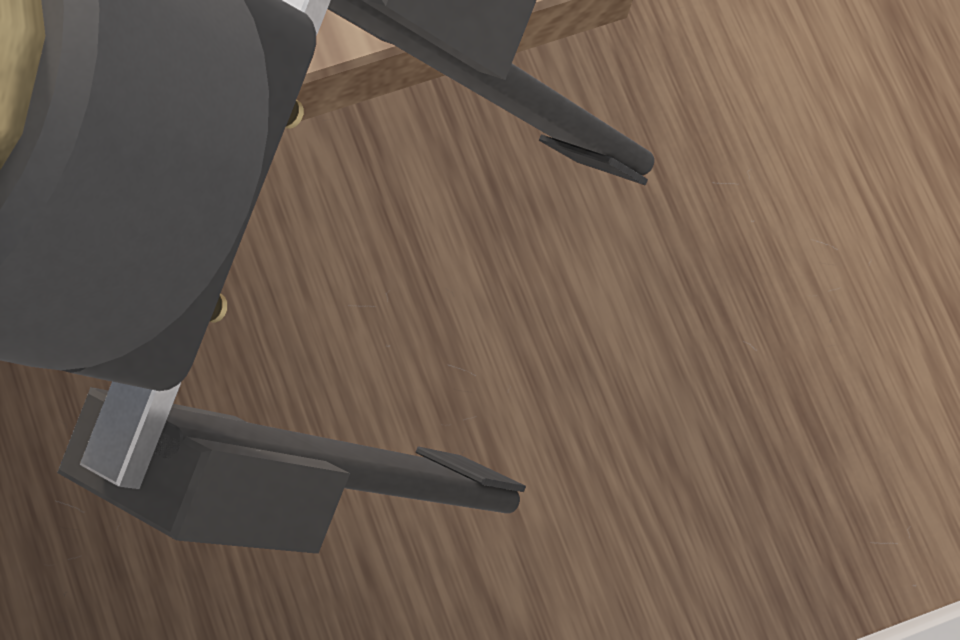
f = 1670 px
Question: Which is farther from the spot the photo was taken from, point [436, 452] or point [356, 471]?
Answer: point [436, 452]

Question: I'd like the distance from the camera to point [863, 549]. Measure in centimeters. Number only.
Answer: 122.8

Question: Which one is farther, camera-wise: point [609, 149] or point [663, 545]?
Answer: point [663, 545]

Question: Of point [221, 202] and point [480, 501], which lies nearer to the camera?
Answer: point [221, 202]

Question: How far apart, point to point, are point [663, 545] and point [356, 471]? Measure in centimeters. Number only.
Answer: 92.0

